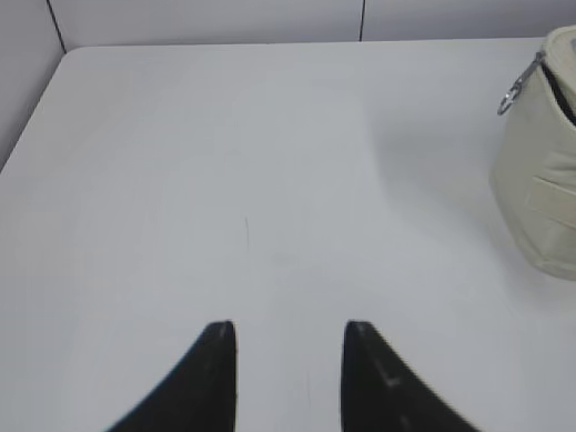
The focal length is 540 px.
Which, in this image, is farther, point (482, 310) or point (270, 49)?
point (270, 49)

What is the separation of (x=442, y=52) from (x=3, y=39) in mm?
490

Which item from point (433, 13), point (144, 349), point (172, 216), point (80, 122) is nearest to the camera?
point (144, 349)

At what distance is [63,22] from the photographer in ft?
2.248

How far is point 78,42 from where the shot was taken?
0.703m

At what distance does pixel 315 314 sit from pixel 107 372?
15.1cm

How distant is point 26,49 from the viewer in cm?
61.6

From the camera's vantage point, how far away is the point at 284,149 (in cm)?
53.7

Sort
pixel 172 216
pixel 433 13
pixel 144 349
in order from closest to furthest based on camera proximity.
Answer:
pixel 144 349 → pixel 172 216 → pixel 433 13

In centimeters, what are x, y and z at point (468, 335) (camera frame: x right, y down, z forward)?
(12.8, 8.5, 39.3)

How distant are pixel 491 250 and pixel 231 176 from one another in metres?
0.235

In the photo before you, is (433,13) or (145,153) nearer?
(145,153)

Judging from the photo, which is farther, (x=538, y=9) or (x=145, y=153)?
(x=538, y=9)

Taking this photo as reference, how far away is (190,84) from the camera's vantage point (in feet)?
2.026

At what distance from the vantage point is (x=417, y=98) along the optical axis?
595mm

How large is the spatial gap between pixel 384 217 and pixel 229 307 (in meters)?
0.157

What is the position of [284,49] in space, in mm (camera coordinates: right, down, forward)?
(-4, -205, 670)

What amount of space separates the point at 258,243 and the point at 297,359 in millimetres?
110

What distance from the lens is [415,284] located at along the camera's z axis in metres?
0.423

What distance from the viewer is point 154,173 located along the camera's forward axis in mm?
514

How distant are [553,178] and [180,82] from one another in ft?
1.333

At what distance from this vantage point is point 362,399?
0.095 m

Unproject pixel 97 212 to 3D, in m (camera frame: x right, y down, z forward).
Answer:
(-0.169, -0.003, 0.480)
